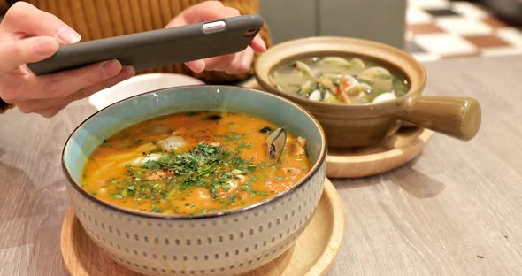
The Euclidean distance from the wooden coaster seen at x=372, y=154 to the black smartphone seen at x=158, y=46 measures 0.228 m.
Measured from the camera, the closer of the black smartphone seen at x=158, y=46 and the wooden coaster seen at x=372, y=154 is the black smartphone.
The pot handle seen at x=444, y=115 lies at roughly 0.597 m from the camera.
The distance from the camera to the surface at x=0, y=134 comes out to 0.682 m.
